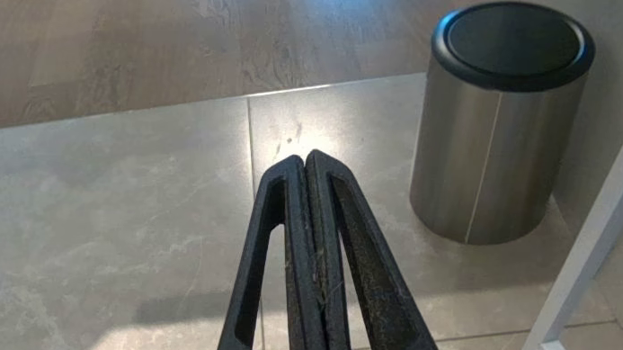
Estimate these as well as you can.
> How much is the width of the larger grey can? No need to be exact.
I'd say 0.20m.
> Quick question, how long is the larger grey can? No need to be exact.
Around 0.36m long.
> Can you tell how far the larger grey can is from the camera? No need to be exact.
The camera is 0.74m from the larger grey can.
